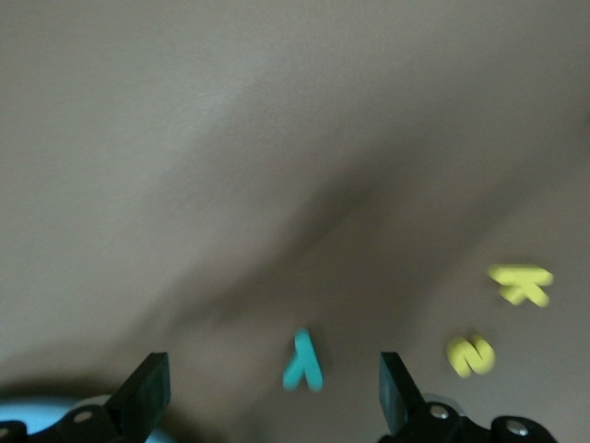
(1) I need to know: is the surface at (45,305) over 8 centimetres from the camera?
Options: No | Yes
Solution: Yes
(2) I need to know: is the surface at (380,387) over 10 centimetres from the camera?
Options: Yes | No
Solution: Yes
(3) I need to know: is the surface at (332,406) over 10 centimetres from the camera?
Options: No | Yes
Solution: Yes
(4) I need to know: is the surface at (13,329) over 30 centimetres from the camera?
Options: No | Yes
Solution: No
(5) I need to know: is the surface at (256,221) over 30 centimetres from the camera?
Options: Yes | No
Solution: No
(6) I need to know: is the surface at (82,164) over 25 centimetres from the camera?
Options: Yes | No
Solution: No
